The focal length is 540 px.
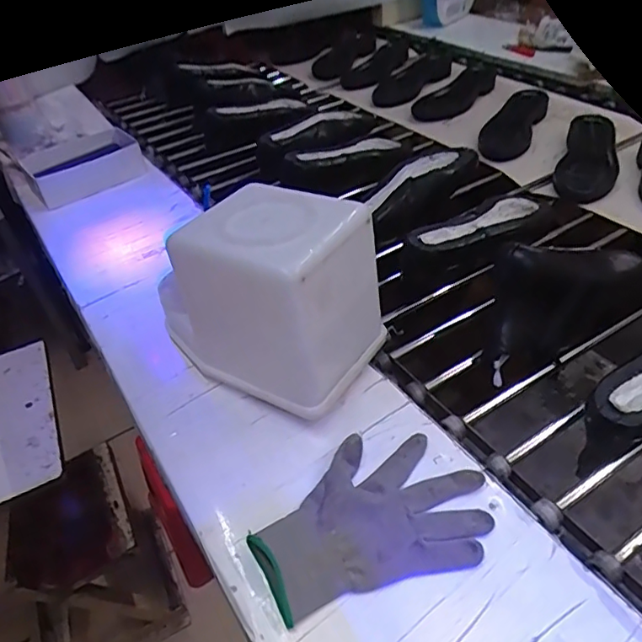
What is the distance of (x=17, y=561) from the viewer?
0.912 m

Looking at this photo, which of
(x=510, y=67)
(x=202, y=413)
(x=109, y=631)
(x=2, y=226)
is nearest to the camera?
(x=202, y=413)

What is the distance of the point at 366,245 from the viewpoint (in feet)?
1.585

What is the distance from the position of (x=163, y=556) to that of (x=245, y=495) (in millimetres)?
937

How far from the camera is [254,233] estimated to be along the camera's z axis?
47.7 cm

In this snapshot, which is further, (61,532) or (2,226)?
(2,226)

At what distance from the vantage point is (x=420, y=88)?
1.145 m

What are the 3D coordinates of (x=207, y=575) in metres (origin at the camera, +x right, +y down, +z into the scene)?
(-0.249, 0.559, 1.193)

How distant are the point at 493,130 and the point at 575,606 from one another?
83.3 centimetres

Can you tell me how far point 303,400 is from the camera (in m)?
0.503

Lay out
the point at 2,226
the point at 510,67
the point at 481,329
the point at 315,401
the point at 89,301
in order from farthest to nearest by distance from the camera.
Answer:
the point at 2,226 > the point at 510,67 > the point at 89,301 > the point at 481,329 > the point at 315,401

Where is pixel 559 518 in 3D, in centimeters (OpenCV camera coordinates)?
(20.6, 17.1, 47.1)

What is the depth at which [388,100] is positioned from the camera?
3.688 feet

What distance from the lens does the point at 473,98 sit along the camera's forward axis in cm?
108.8

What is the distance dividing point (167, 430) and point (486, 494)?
304 mm

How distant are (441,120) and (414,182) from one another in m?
0.339

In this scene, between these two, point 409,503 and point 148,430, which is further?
point 148,430

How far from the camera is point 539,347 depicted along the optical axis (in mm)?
607

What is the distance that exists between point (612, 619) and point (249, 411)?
0.342m

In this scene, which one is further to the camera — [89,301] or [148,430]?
[89,301]

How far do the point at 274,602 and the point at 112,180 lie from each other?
2.719 feet

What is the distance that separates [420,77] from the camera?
1165mm

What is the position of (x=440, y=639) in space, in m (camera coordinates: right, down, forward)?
(0.084, 0.223, 0.381)
